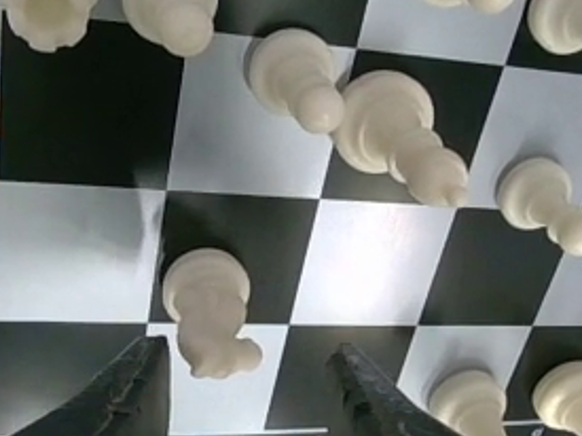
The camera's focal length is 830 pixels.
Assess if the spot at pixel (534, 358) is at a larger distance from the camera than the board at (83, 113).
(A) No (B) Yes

B

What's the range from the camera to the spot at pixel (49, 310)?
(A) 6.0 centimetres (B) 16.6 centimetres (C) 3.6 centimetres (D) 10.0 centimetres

B

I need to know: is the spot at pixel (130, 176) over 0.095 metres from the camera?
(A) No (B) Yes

B

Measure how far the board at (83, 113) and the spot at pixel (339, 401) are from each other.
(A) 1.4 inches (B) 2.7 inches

B

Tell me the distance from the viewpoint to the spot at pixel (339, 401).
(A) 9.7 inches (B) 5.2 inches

B

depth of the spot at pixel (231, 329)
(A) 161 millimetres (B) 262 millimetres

A

